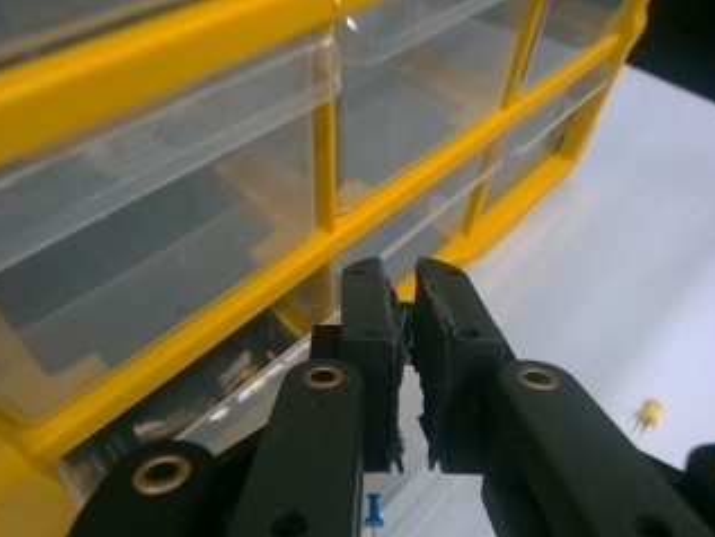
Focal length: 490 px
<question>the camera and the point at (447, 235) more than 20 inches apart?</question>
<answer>no</answer>
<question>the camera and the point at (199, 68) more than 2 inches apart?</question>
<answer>yes</answer>
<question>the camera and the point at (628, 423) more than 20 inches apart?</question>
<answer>no</answer>
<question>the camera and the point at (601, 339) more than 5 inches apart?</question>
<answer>yes</answer>
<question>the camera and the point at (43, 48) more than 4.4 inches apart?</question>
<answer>no</answer>
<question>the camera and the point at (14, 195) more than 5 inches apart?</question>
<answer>no</answer>
